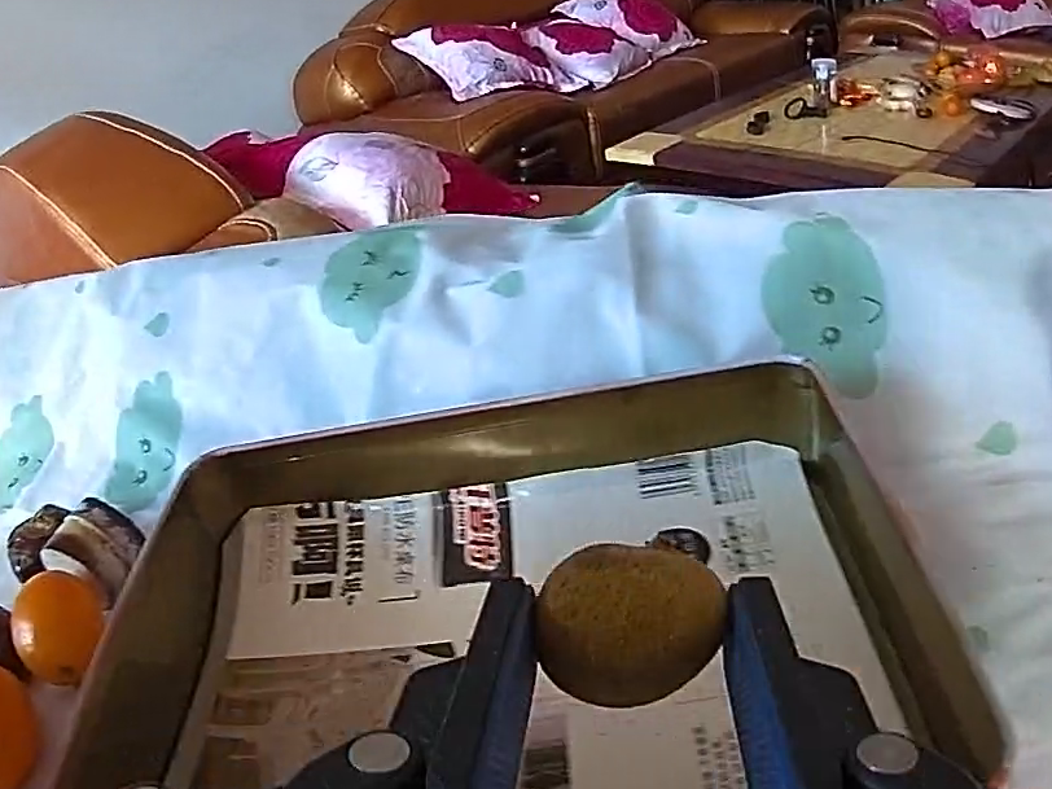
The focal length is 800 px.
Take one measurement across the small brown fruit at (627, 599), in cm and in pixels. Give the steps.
Actual size ≈ 2.5 cm
Endpoints: (617, 541), (647, 704)
Apparent size = sqrt((647 - 617)^2 + (704 - 541)^2) = 166 px
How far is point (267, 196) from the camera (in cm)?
131.8
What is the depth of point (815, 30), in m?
3.235
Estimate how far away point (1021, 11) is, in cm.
274.3
